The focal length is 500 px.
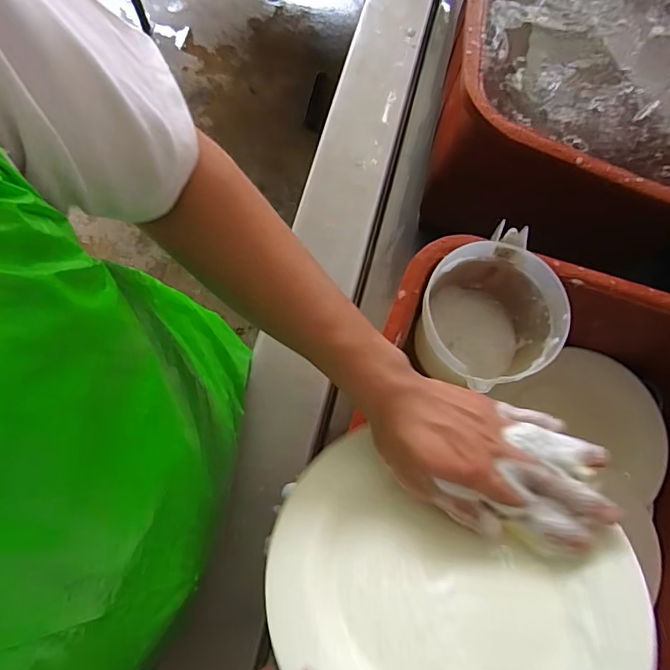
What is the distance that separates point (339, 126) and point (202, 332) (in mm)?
386

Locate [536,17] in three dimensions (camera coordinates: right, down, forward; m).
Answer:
(0.271, -0.427, 0.668)

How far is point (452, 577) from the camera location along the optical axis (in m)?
0.345

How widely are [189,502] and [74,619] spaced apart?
12.9cm

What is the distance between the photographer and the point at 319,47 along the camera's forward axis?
1633 mm

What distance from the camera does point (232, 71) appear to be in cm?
167.7

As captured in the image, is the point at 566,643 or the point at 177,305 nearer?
the point at 566,643

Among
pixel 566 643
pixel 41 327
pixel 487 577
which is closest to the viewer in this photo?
pixel 41 327

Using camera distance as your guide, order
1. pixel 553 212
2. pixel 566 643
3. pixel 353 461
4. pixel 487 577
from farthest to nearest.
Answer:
pixel 553 212
pixel 353 461
pixel 487 577
pixel 566 643

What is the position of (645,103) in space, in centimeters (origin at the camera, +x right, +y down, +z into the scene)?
(38.7, -28.9, 62.1)

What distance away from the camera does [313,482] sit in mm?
390

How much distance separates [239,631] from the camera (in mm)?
624

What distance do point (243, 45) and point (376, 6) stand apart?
3.352ft

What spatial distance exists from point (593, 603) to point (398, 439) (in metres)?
0.158

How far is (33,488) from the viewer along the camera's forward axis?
188 mm

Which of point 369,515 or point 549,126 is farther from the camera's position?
point 549,126

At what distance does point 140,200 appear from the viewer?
0.308 meters

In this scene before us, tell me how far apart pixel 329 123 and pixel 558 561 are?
60.6cm

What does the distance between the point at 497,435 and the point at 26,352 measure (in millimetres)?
301

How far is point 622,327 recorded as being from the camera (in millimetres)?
594

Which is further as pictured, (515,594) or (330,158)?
(330,158)

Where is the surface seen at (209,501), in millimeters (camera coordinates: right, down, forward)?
(-97, 128, 384)

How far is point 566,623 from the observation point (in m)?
0.313
